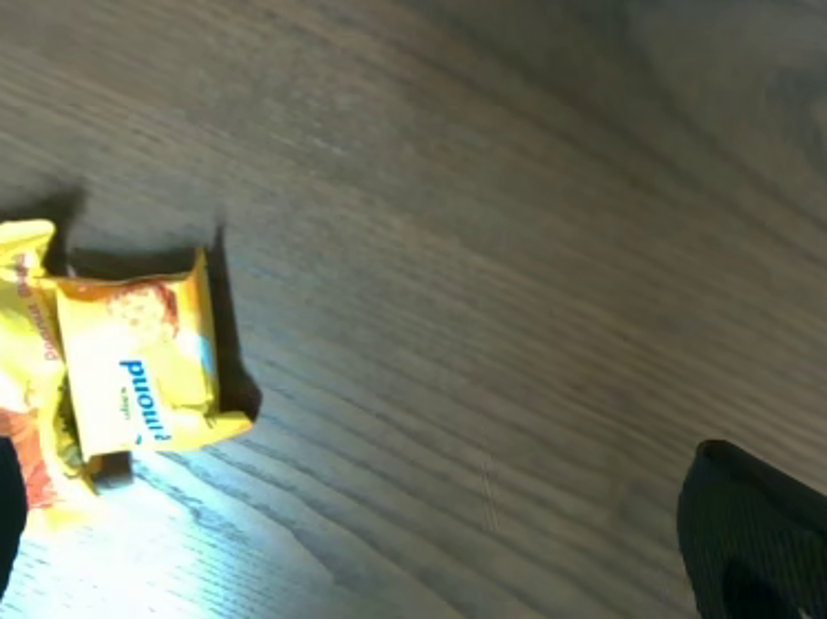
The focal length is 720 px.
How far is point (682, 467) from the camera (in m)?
0.288
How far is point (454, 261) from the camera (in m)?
0.284
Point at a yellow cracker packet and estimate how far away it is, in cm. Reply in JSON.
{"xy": [135, 323], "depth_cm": 25.4}
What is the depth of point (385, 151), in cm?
28.3
